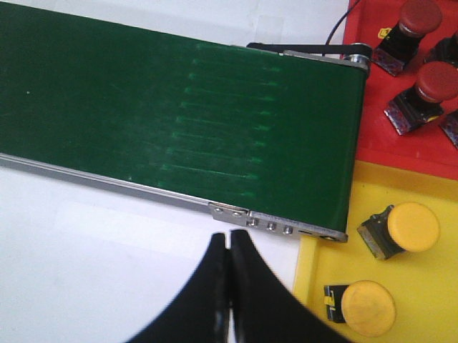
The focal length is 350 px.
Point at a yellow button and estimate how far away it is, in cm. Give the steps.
Location: (413, 230)
Endpoints: (396, 243), (430, 209)
Size in the image = √((430 - 396)² + (243 - 209)²) = 48 px
Actual size ≈ 3.7 cm
Distance = focal length · actual size / size in the image = 350 · 3.7 / 48 = 27.0 cm
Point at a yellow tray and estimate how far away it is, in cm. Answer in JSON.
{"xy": [420, 280], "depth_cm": 32.6}
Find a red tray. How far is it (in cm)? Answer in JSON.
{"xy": [425, 151], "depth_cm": 36.2}
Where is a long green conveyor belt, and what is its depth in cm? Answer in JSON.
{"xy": [217, 125], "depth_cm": 30.7}
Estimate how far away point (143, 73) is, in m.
0.325
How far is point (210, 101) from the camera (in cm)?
31.4
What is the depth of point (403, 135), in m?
0.369
